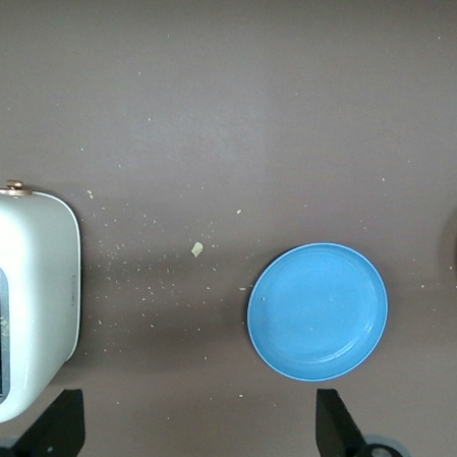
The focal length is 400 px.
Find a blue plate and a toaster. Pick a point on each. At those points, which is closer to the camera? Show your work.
Blue plate: pixel (319, 300), depth ~ 55.8 cm
Toaster: pixel (6, 243), depth ~ 35.5 cm
Compare the depths: 35.5 < 55.8
Closer: toaster
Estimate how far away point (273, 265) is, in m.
0.53
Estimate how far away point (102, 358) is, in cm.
54.6
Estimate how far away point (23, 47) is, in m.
0.47
